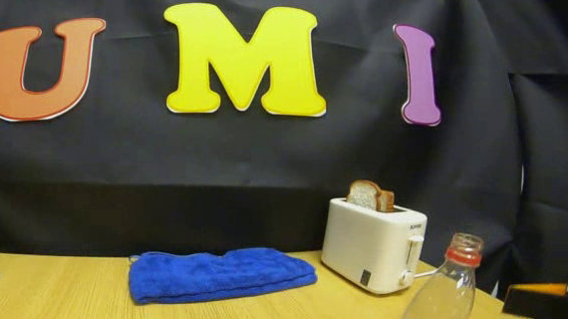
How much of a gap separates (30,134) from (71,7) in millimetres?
385

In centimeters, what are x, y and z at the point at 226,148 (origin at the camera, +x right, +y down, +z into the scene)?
(-11.4, -2.6, 63.6)

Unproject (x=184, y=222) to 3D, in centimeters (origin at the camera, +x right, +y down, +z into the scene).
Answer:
(-19.7, 14.5, 60.4)

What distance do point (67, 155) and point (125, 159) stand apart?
124 millimetres

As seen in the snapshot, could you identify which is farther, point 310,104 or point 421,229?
point 310,104

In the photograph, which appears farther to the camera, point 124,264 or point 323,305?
point 124,264

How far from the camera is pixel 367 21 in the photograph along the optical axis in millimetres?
768

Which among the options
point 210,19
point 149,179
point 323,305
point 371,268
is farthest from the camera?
point 210,19

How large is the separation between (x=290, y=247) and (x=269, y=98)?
36.7 centimetres

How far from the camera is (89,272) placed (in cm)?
46.3

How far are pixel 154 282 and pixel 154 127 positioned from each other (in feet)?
1.133

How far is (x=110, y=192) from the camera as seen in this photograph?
1.809 feet

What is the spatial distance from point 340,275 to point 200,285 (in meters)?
0.302

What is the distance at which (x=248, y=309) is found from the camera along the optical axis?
436mm

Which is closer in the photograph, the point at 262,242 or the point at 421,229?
the point at 421,229

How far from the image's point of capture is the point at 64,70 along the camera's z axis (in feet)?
1.806

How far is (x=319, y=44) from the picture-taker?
0.710 metres

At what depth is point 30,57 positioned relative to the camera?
52.5 centimetres

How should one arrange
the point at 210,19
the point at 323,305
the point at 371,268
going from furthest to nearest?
the point at 210,19, the point at 371,268, the point at 323,305

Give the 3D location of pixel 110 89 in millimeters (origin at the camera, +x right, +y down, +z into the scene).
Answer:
(-343, -179, 578)

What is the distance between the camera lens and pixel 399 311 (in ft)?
1.535

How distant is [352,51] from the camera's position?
73.4 cm

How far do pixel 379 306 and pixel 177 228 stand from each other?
42.8cm
